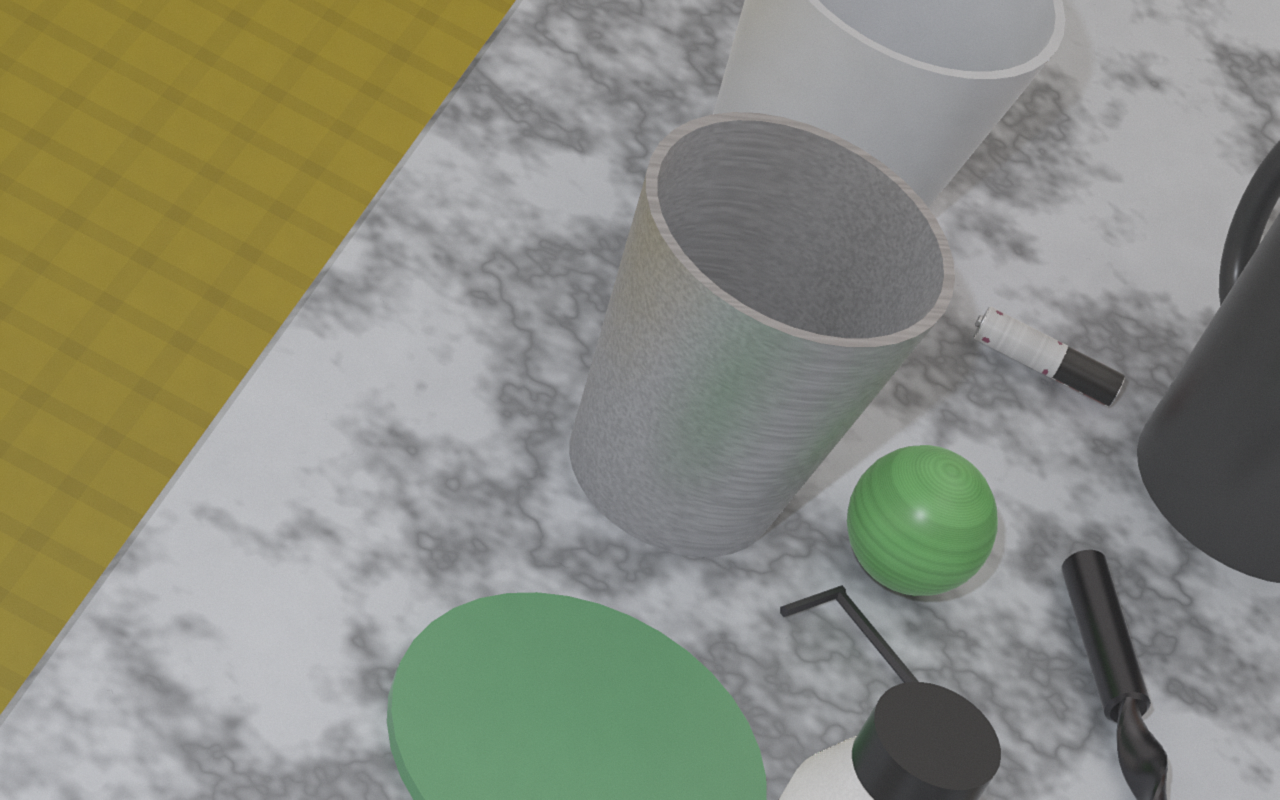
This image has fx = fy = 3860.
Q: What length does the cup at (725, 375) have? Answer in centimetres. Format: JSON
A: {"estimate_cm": 11}
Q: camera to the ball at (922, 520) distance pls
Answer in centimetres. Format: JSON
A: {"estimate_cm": 100}
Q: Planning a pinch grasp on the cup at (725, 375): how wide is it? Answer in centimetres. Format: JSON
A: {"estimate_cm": 7}
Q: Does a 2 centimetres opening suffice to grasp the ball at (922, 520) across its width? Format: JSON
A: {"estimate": false}
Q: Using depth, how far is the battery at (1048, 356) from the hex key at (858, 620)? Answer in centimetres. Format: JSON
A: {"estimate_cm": 13}
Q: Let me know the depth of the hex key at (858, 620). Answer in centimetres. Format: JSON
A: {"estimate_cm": 101}
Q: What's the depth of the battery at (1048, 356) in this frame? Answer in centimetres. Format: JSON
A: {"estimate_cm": 111}
